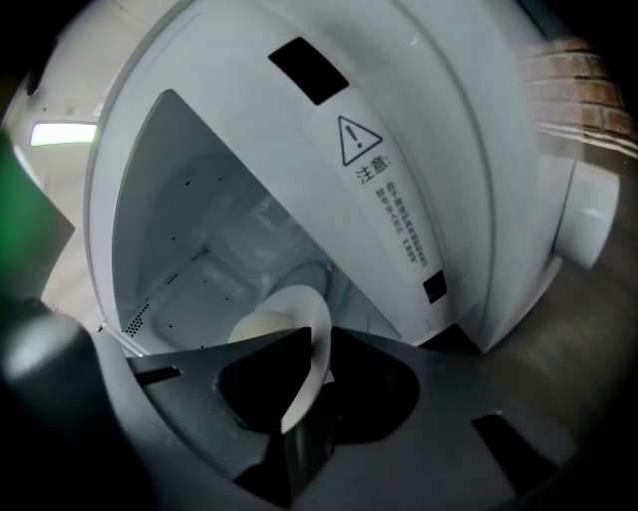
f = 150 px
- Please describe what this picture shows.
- A dark gripper holds a pale, rounded object in front of the open compartment of a large white machine bearing a warning label, with part of a brick wall visible in the background.
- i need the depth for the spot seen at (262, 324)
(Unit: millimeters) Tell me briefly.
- I'd estimate 125 mm.
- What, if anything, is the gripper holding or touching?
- A thin, white, rounded object
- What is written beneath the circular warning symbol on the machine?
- The warning symbol is triangular; Chinese text is beneath it.
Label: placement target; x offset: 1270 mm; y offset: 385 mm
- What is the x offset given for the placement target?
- 1270 mm
